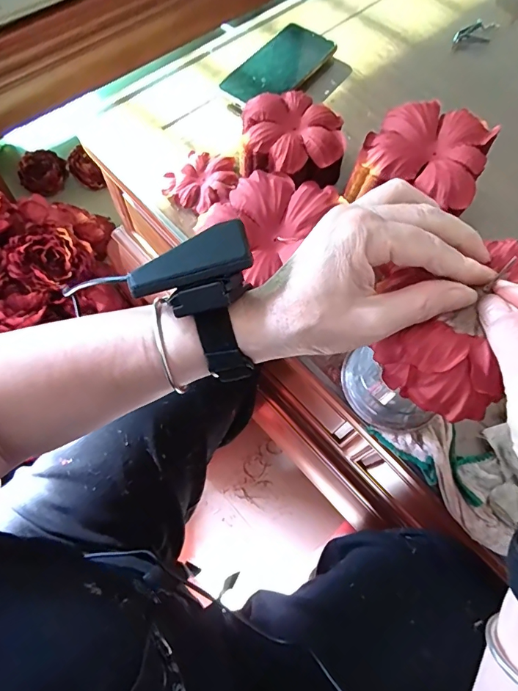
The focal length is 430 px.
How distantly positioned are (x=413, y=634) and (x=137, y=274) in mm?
350

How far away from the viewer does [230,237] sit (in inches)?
9.28

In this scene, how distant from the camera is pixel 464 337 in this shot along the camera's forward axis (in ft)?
0.793

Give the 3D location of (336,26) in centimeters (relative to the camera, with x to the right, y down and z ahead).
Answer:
(10.1, -41.9, 56.8)

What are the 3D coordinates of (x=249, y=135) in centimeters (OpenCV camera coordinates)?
(-1.0, -20.7, 42.6)

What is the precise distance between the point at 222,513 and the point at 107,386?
0.634 m

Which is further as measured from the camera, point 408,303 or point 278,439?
point 278,439

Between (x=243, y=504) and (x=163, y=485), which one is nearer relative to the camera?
(x=163, y=485)

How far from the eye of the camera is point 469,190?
14.73 inches

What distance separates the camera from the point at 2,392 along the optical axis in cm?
26.3

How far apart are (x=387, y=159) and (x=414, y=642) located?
399 millimetres

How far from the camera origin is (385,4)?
1.972ft

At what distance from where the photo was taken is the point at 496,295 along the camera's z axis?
0.780 feet

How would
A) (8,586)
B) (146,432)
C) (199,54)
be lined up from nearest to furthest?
(8,586)
(146,432)
(199,54)

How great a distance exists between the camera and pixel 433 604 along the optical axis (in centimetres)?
35.4

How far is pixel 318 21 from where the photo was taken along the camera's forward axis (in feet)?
1.866

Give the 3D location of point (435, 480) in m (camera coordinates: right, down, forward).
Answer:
(0.142, 0.109, 0.349)

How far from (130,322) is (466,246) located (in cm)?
20.3

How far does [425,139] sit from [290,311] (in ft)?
0.870

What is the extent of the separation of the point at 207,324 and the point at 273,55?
16.95 inches

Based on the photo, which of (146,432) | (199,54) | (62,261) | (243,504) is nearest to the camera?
(146,432)

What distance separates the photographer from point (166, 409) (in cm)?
41.9
